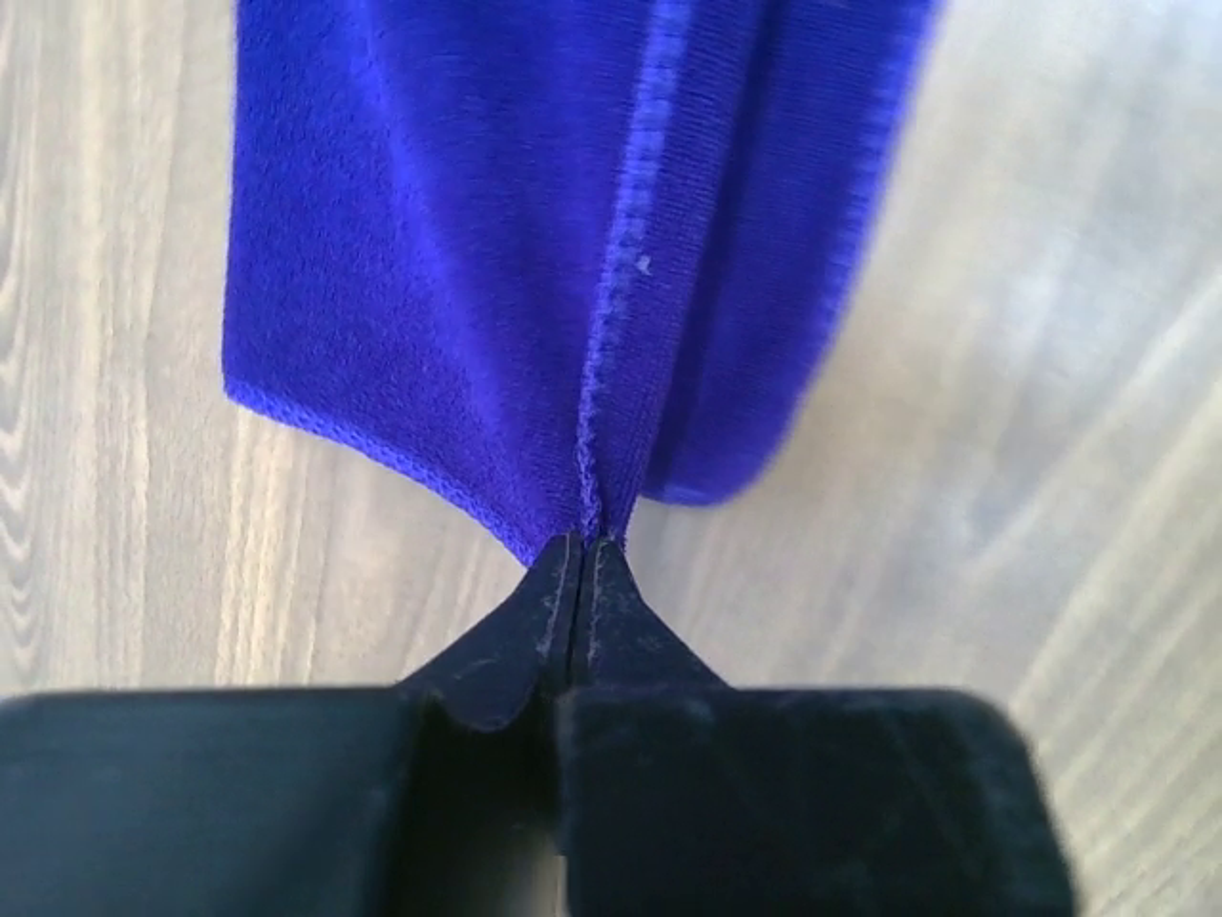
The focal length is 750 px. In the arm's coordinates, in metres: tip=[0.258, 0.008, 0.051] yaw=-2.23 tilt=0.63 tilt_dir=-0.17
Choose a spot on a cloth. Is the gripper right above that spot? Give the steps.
Cloth: pixel (440, 249)
Spot straight below the gripper: (637, 493)
Offset right in the picture ≈ -0.043 m
Offset up in the picture ≈ 0.056 m
Picture right, in the arm's axes = (cos(yaw), sin(yaw)) = (cos(-2.23), sin(-2.23)) = (-0.612, -0.790)
Picture up, in the arm's axes = (-sin(yaw), cos(yaw)) = (0.790, -0.612)
Move = offset right × picture right + offset up × picture up = -0.043 × (-0.612, -0.790) + 0.056 × (0.790, -0.612) = (0.071, 0.000) m
Goal = tip + move = (0.258, 0.008) + (0.071, 0.000) = (0.329, 0.008) m
Distance to move = √(0.071² + 0.000²) = 0.071 m
Lined up (within 0.02 m)? 0.071 ≥ 0.02, so no
